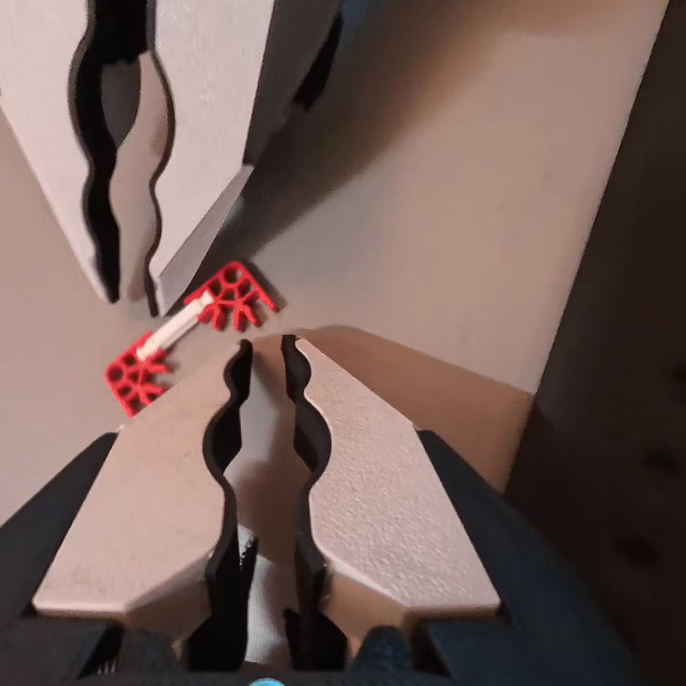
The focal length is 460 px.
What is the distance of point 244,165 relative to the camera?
0.398 feet

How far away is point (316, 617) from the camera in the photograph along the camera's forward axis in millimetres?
130

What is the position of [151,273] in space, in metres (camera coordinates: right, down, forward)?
(-0.060, -0.021, 0.137)

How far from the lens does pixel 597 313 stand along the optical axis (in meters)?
0.137

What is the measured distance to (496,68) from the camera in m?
0.170

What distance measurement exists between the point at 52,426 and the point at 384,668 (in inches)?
5.96

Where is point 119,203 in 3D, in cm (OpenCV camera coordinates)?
(-8.8, -5.3, 17.3)

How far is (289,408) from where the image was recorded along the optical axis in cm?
14.9

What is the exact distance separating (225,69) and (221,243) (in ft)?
0.213

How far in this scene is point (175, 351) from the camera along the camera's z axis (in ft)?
0.514

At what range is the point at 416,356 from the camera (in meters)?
0.149

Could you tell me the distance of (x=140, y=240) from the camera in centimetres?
16.9

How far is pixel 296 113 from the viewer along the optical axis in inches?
6.87

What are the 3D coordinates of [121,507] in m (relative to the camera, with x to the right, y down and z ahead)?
(-0.038, 0.028, 0.070)

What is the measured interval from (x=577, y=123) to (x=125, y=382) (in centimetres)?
16.6
